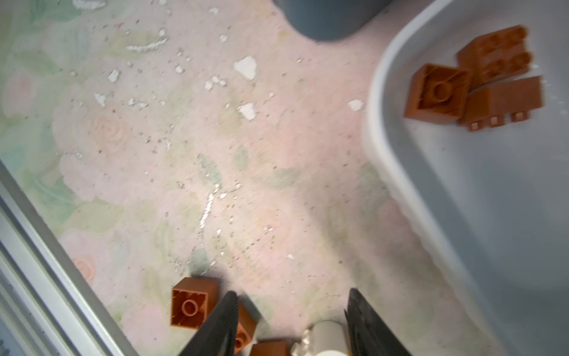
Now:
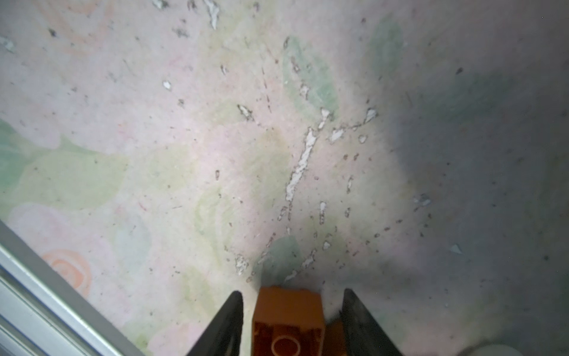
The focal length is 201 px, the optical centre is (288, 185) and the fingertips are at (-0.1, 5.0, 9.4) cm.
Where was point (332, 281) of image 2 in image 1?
[227, 275]
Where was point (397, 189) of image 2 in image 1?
[255, 222]
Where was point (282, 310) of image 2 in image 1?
[189, 284]
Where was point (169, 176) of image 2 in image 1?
[143, 215]
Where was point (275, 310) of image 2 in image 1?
[185, 284]
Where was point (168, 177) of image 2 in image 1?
[143, 215]
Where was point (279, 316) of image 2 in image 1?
[187, 287]
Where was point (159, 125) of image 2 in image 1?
[141, 190]
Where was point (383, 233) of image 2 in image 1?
[250, 246]
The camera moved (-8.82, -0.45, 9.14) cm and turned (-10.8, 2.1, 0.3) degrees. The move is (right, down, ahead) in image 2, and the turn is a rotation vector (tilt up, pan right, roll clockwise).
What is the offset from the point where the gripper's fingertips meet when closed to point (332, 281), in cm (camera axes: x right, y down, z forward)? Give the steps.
In image 1: (227, 275)
Lens distortion: small
Without the rotation = (227, 275) rotated by (10.8, -2.1, -0.3) degrees = (223, 234)
Parallax in x = 223 - 332 = -109 px
Pixels from centre = 223 - 288 = -65 px
Depth = (focal length × move right - pixels from centre × move ahead) / parallax = (201 × (-8.82) - (-65) × 9.14) / (-109) = (-1772.82 - (-594.1)) / (-109) = -1178.72 / (-109) = 10.8 cm
Right of the camera ≈ 2.4 cm
Down from the camera ≈ 4.8 cm
Offset = (right, down, depth) - fingertips = (2.4, 4.8, 10.8) - (-0.1, 5.0, 9.4) = (2.5, -0.2, 1.4) cm
Between the fingers? maybe
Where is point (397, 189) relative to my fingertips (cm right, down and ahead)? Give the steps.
In image 1: (255, 222)
Lens distortion: small
Without the rotation = (255, 222) rotated by (10.8, -2.1, -0.3) degrees = (248, 184)
Parallax in x = 248 - 397 = -149 px
Pixels from centre = 248 - 288 = -40 px
Depth = (focal length × move right - pixels from centre × move ahead) / parallax = (201 × (-8.82) - (-40) × 9.14) / (-149) = (-1772.82 - (-365.6)) / (-149) = -1407.22 / (-149) = 9.4 cm
Right of the camera = (x - centre x) × depth / focal length = (397 - 288) × 9.4 / 201 = 5.1 cm
Down from the camera = (y - centre y) × depth / focal length = (189 - 185) × 9.4 / 201 = 0.2 cm
Offset = (right, down, depth) - fingertips = (5.1, 0.2, 9.4) - (-0.1, 5.0, 9.4) = (5.2, -4.8, 0.0) cm
Between the fingers? no
